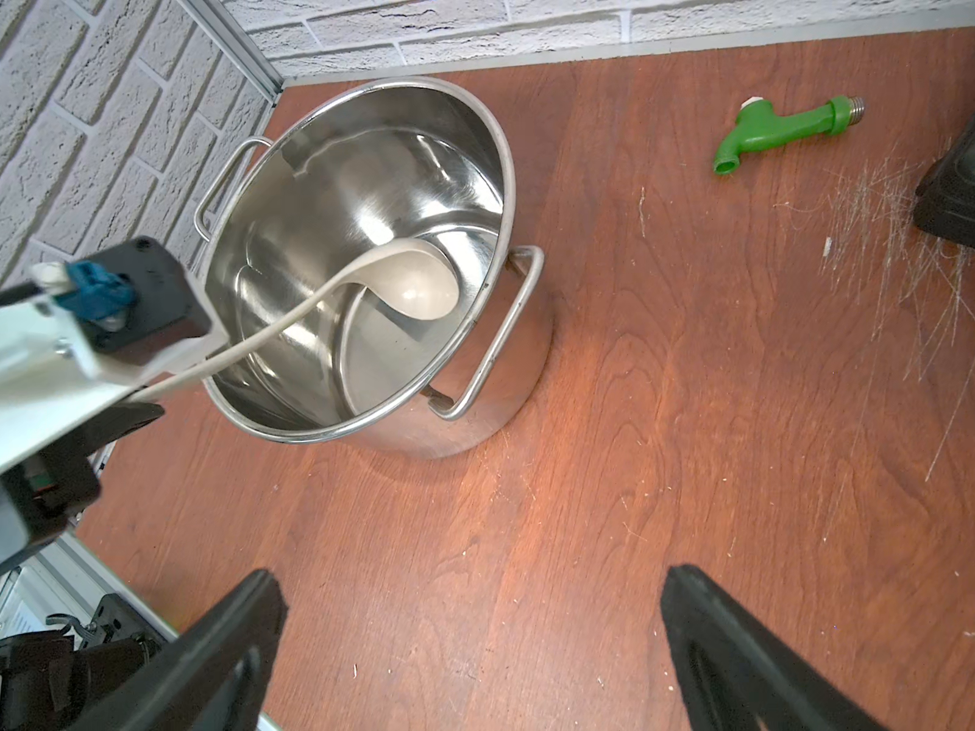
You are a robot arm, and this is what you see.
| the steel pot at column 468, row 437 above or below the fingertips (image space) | above |
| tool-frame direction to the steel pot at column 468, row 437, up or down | down |
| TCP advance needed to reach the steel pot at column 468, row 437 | 22.5 cm |
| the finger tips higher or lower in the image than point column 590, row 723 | higher |
